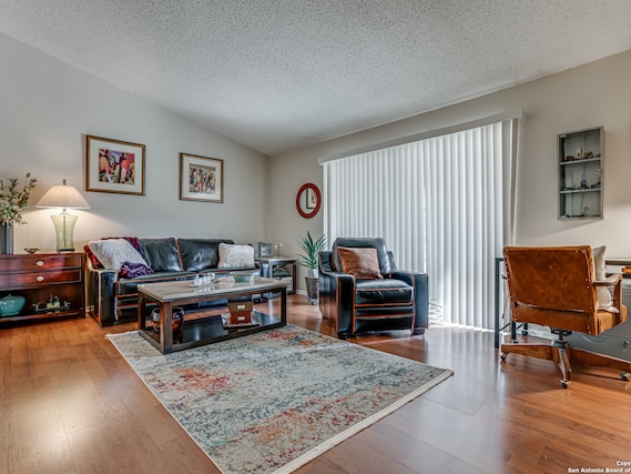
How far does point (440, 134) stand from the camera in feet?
12.5

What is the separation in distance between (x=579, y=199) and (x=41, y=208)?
5681 mm

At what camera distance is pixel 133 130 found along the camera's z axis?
15.4 ft

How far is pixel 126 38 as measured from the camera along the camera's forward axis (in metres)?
3.41

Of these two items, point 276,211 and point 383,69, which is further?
point 276,211

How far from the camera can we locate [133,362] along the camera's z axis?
2.53 meters

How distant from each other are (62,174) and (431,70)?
4412mm

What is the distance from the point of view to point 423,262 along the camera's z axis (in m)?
4.08

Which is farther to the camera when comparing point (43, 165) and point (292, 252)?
point (292, 252)

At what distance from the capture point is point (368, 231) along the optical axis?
4.66 metres

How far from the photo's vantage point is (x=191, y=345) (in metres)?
2.80

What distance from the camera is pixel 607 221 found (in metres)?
2.88

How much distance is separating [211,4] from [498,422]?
11.7ft

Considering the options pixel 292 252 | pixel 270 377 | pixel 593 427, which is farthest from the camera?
pixel 292 252

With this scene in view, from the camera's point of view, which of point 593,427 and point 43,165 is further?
point 43,165

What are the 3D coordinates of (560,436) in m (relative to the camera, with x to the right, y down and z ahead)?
(1.17, 0.95, 1.64)

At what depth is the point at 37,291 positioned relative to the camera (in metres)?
3.95

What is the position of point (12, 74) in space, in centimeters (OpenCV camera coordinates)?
(-345, -185, 380)

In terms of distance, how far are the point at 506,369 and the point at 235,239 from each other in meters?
4.46

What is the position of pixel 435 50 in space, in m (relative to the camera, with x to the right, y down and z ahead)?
(1.03, -1.60, 2.95)

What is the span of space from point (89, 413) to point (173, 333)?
115cm

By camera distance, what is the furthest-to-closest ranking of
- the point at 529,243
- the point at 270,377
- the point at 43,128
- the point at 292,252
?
the point at 292,252 → the point at 43,128 → the point at 529,243 → the point at 270,377

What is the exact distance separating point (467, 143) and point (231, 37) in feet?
8.60
